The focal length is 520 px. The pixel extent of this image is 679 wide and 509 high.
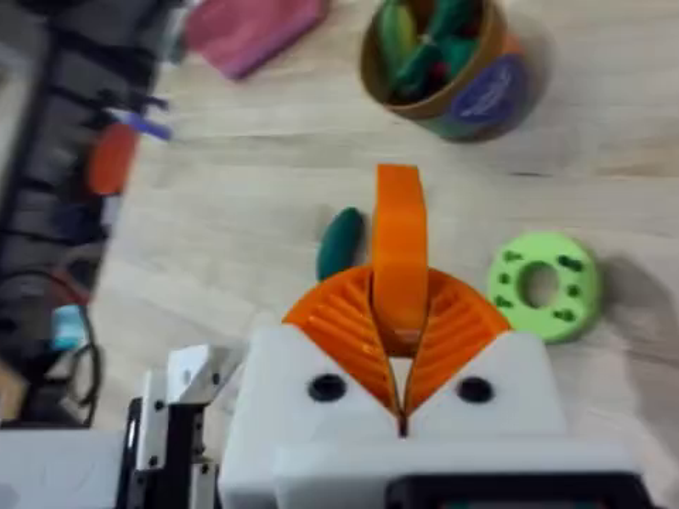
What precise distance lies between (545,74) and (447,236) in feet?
0.57

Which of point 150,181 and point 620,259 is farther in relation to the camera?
point 150,181

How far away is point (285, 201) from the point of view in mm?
664

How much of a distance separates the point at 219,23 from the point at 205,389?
0.57 meters

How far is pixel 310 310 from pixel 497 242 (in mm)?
320

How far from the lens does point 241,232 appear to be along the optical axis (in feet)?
2.32

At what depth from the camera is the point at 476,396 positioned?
0.13m

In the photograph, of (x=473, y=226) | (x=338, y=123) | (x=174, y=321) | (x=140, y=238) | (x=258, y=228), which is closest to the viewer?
(x=473, y=226)

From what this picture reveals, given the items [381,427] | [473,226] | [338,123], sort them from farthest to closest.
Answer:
1. [338,123]
2. [473,226]
3. [381,427]

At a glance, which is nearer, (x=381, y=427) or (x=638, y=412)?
(x=381, y=427)

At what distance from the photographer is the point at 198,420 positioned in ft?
1.37

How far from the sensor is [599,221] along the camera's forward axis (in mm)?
392

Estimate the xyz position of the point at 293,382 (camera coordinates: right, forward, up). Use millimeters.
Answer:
(-12, 136, -33)

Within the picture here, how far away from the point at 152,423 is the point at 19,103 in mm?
2177

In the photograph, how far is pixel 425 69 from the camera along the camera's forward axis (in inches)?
18.06

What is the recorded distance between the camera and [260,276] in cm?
65.8

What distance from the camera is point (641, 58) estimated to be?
40.1 centimetres

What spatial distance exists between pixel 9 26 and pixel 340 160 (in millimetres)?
1948

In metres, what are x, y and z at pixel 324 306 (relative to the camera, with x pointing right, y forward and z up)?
(-0.005, 0.167, -0.017)

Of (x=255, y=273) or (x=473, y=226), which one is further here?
(x=255, y=273)

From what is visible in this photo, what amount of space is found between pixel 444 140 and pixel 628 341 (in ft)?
0.86

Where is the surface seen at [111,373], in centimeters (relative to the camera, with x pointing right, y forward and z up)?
(-35.3, 84.7, -18.6)

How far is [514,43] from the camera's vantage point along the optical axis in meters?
0.41
